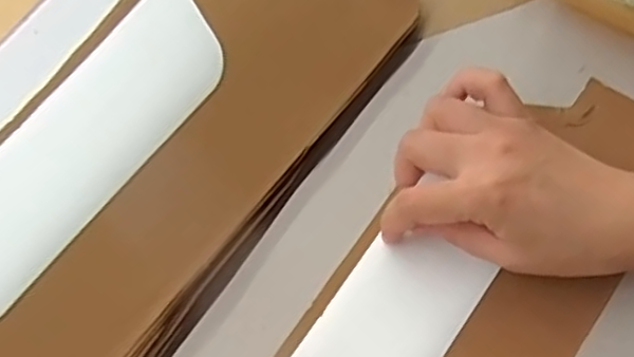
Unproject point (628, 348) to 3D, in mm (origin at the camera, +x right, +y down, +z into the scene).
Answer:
(167, 90, 338)

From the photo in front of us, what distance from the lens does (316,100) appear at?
423 mm

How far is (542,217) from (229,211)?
0.177 meters

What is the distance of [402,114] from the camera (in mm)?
424

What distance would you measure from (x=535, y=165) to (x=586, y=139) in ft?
0.279

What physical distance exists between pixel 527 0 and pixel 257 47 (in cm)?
16.7

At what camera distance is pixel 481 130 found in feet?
1.126

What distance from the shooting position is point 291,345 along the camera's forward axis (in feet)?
1.215

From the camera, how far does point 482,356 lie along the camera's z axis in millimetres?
345

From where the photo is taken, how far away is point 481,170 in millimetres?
322

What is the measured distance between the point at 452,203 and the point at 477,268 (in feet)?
0.168

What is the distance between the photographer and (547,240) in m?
0.318

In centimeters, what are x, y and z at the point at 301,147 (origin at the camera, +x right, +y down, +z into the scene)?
(-0.6, -1.7, 41.6)

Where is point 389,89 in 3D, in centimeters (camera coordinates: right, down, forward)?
(4.8, -5.4, 42.9)

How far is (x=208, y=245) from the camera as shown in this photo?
39.5 centimetres

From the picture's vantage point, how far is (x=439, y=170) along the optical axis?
0.348 metres

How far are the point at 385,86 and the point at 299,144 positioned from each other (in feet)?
0.214
